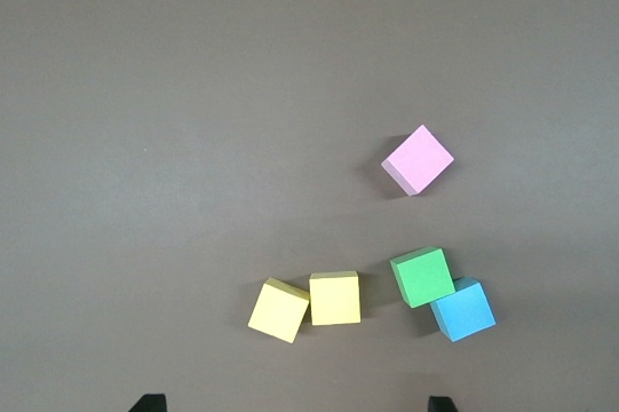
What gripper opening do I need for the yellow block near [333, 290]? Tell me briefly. About 6 cm, judging by the image.
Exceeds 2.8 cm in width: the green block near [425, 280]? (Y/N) Y
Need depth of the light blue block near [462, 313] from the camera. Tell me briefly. 57 cm from the camera.
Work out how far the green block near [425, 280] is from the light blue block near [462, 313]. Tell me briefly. 7 cm
